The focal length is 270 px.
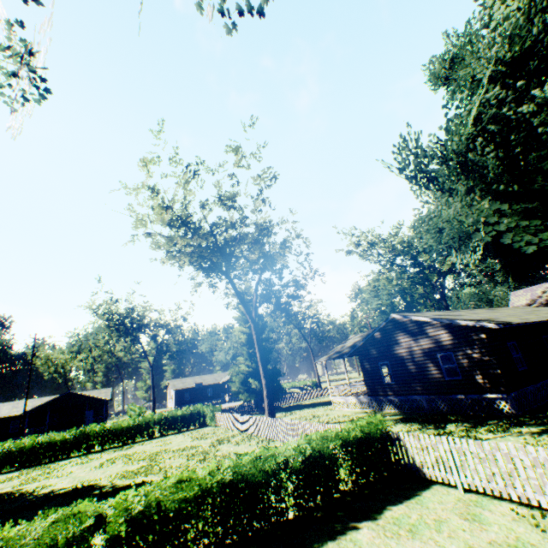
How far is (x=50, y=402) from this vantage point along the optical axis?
4322cm

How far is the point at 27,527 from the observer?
5730mm

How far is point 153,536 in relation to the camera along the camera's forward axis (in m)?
5.89

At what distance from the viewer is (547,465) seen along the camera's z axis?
614 centimetres

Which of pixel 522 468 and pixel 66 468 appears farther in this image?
pixel 66 468

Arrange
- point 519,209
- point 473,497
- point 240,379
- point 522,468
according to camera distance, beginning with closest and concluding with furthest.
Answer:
point 522,468 < point 473,497 < point 519,209 < point 240,379

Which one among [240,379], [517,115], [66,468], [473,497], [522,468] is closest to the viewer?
[522,468]

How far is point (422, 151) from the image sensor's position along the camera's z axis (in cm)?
1650

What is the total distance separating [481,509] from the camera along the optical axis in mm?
6746

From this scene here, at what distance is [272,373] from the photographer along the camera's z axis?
3406 cm

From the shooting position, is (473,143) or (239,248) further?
(239,248)

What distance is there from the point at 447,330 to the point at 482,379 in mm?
3087

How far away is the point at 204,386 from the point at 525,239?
61732 mm

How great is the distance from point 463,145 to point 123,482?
2385cm

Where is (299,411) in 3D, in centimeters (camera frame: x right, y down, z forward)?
(265, 1441, 2873)

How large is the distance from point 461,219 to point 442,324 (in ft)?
27.5

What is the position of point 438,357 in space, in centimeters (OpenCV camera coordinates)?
(1060, 537, 1762)

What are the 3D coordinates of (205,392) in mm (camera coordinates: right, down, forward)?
(-15341, 26726, 61750)

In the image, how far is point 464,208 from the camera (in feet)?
69.2

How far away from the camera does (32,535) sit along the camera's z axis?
5438 millimetres

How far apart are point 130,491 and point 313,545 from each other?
4562 mm

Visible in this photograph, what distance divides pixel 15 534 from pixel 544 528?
10.5 m
